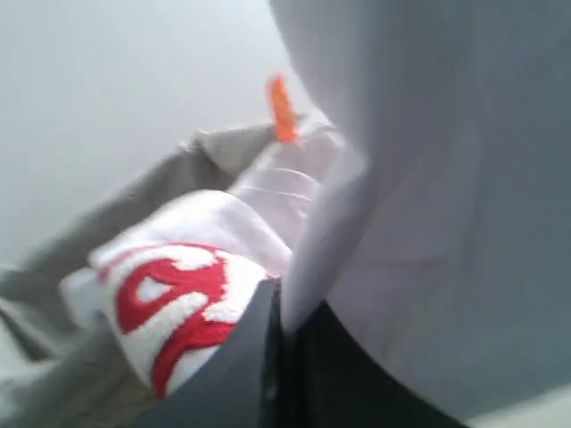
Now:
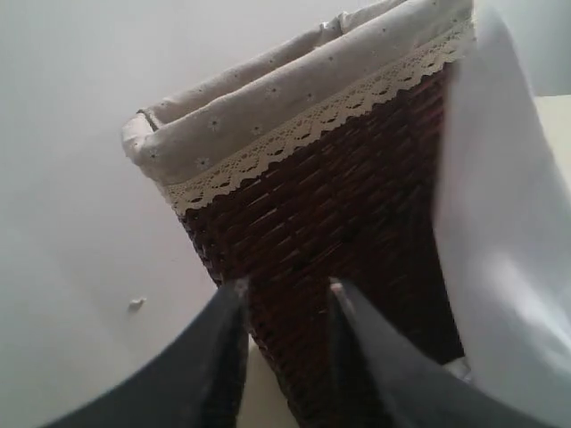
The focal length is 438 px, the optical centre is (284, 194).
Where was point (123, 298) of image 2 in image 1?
out of view
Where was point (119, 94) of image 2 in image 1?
out of view
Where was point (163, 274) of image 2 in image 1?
out of view
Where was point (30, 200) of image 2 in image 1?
out of view
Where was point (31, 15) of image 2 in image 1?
out of view
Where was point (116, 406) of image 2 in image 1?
on the gripper
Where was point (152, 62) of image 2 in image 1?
out of view
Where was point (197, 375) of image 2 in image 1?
on the gripper
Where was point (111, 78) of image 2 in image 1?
out of view
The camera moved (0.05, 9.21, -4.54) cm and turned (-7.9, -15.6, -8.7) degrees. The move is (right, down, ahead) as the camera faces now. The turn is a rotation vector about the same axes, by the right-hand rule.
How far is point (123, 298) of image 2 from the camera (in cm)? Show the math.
Match in image 1: out of view, so can't triangulate
Depth ≈ 61.6 cm
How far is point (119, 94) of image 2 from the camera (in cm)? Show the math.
Match in image 1: out of view, so can't triangulate
Depth ≈ 57.5 cm
